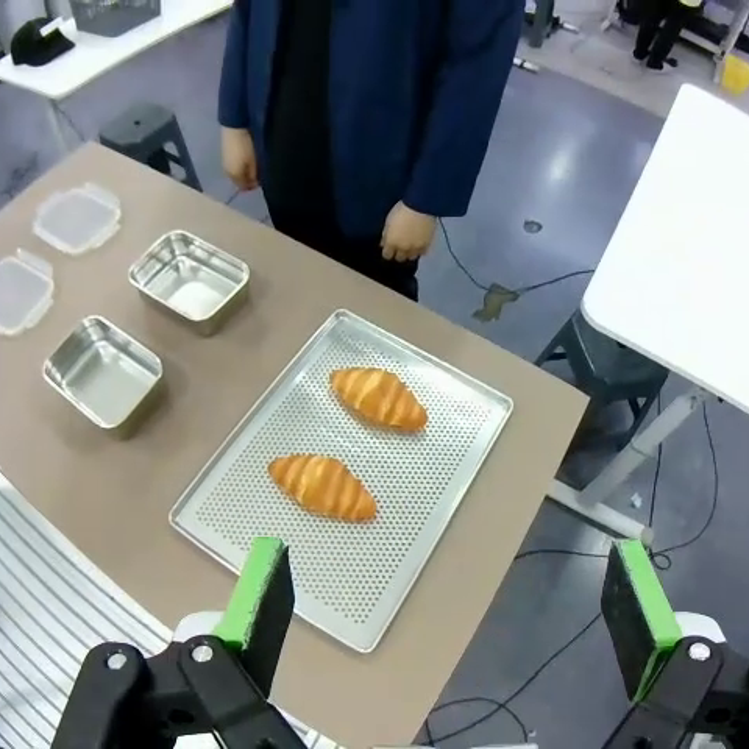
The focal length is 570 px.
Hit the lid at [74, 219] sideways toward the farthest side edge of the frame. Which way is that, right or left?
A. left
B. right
B
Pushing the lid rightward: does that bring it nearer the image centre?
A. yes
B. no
A
